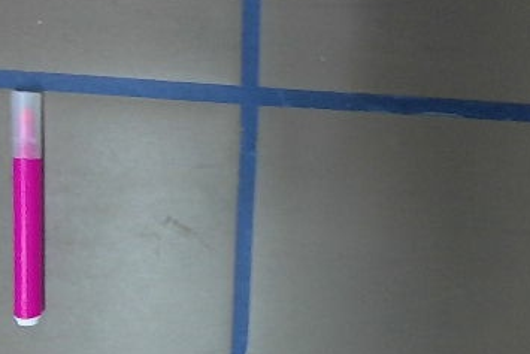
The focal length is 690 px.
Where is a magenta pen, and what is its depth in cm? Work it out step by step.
Pixel: (27, 214)
Opposite edges: (26, 91), (30, 324)
Size in the image = sqrt((30 - 26)**2 + (324 - 91)**2) = 233 px
True size ~ 13.5 cm
Depth = focal length * true size / size in the image = 690 * 13.5 / 233 = 40.0 cm
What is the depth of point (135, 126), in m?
0.389
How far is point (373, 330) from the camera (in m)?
0.423
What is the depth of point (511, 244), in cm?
41.1
